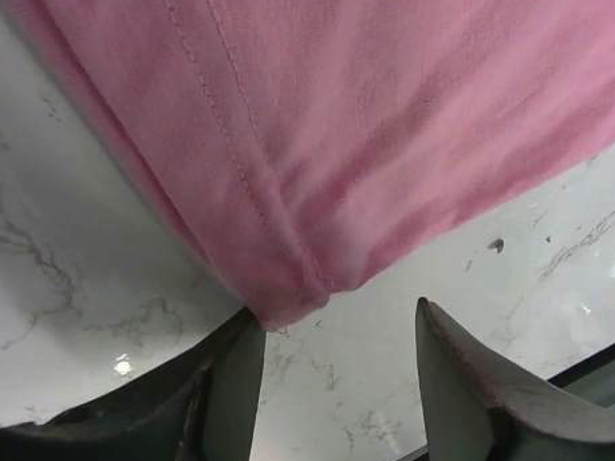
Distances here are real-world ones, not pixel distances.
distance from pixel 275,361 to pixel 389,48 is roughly 0.11 metres
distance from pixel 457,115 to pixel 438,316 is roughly 0.05 metres
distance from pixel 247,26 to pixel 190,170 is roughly 0.03 metres
